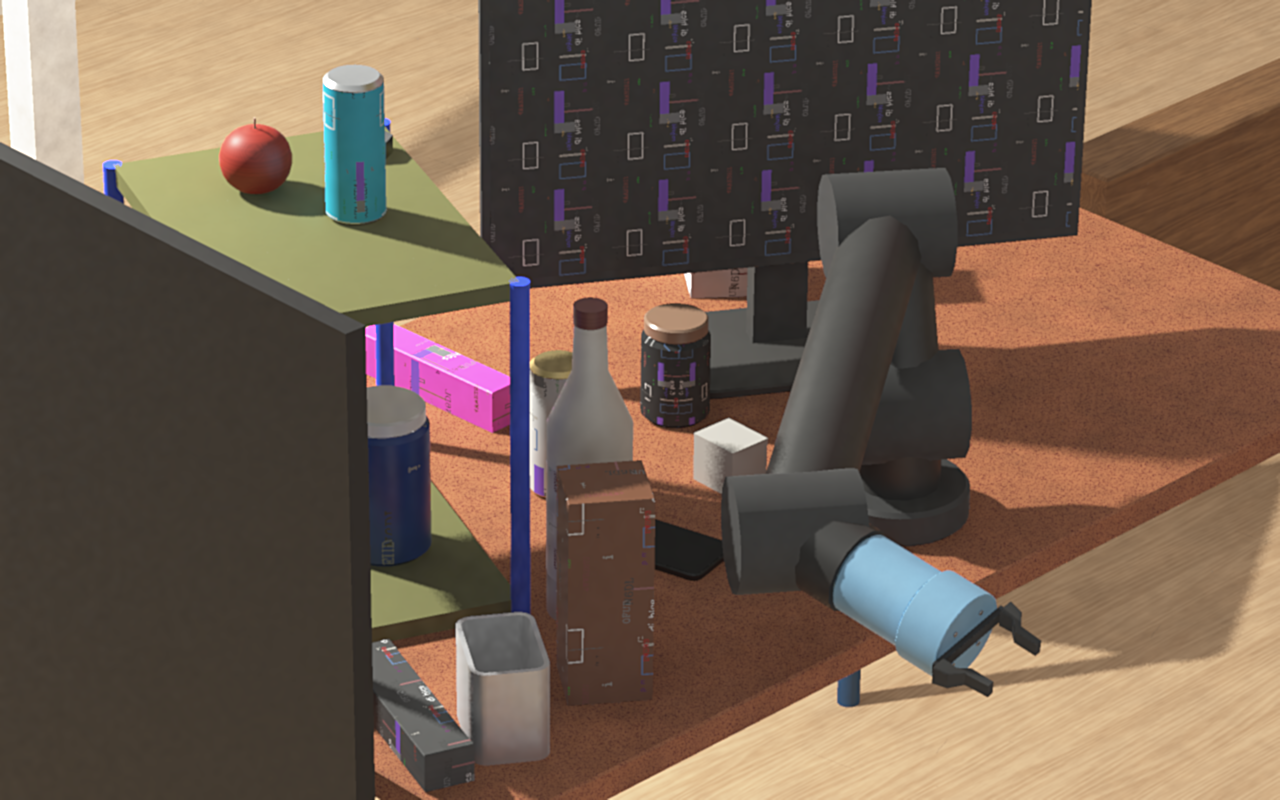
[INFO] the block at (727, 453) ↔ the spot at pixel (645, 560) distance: 0.4 meters.
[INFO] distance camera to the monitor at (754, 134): 4.4 meters.
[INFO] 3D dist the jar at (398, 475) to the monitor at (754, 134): 0.6 meters.
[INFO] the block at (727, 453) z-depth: 4.2 meters.
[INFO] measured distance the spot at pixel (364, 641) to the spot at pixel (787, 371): 1.0 meters.
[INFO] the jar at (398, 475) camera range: 4.1 meters.
